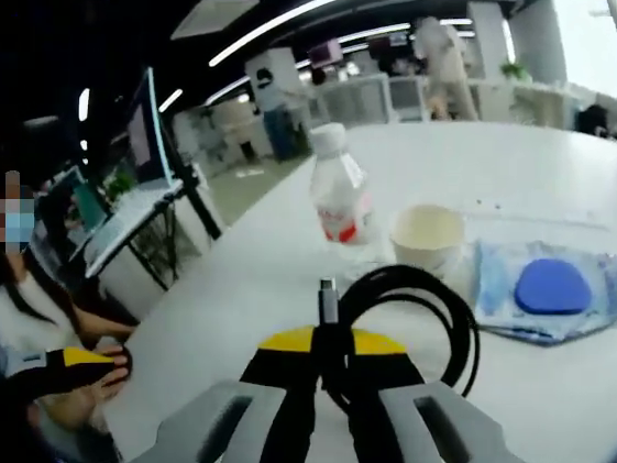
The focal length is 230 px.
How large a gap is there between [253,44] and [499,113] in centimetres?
497.7

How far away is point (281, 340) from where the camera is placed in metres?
0.089

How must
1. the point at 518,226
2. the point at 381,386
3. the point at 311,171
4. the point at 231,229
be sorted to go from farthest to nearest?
the point at 311,171
the point at 231,229
the point at 518,226
the point at 381,386

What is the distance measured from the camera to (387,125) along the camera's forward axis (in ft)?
2.580

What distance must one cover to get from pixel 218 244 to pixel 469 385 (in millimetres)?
464

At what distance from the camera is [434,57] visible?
152.8 cm

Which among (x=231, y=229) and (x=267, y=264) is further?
(x=231, y=229)

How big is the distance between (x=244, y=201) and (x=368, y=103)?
1.957 meters

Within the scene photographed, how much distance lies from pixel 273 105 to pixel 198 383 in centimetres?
344.9

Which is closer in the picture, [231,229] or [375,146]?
[231,229]

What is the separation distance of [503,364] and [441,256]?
0.398 ft

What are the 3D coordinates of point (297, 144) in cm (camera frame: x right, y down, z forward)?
(-18.3, -133.2, 341.4)

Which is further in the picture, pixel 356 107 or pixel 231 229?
pixel 356 107

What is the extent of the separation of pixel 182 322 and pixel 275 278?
0.168 metres

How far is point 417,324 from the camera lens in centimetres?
19.6

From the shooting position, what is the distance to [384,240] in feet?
1.015

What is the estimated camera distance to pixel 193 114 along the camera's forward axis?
423.3 centimetres

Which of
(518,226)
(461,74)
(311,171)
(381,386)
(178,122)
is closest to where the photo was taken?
(381,386)

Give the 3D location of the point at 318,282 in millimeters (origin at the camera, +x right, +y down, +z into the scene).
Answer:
(12, 64, 289)

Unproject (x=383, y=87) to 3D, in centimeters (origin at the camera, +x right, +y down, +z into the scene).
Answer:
(42.2, -84.5, 112.6)

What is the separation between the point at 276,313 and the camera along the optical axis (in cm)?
26.8

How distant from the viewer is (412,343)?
0.183 meters

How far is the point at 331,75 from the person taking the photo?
2757mm
